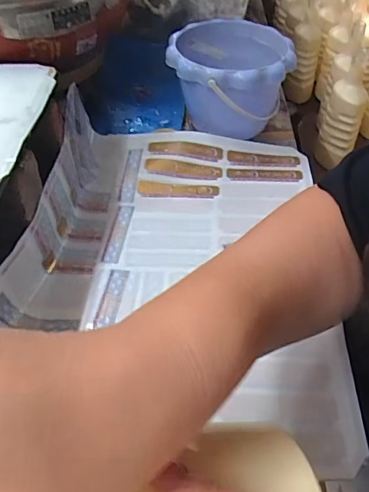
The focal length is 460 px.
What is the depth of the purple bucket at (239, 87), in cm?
61.6
